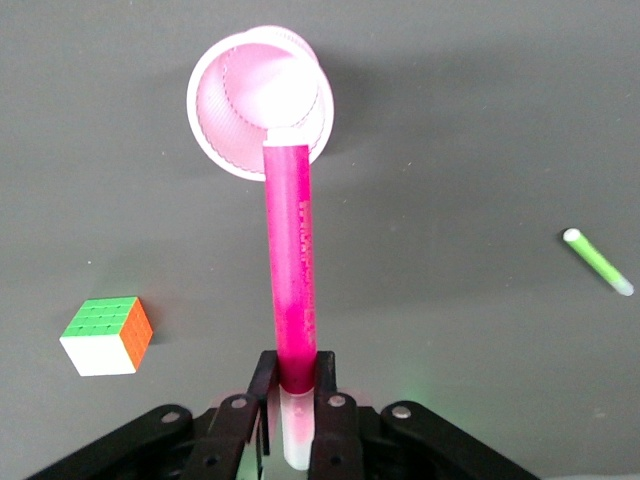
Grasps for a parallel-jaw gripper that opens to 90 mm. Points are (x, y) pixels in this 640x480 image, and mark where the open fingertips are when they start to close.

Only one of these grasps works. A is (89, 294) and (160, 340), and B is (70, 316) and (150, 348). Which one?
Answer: B

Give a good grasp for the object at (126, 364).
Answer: [[68, 318], [150, 349]]

